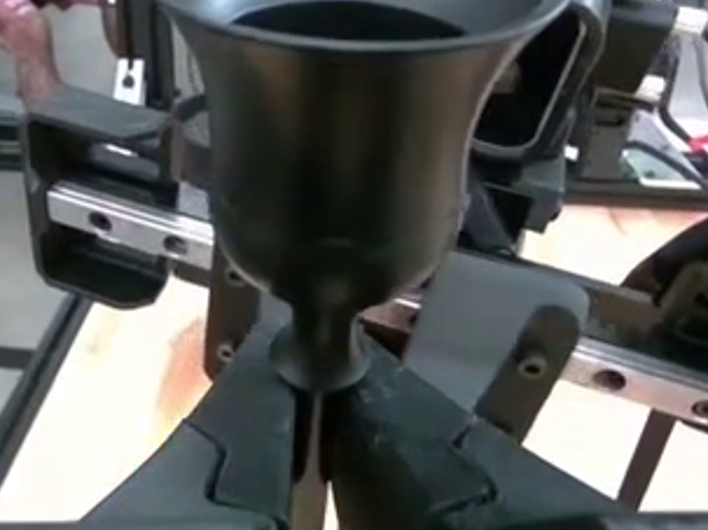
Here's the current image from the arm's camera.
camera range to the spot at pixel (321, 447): 4 inches
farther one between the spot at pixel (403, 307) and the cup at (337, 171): The spot at pixel (403, 307)
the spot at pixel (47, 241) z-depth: 7 inches
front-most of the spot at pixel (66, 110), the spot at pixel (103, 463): The spot at pixel (66, 110)
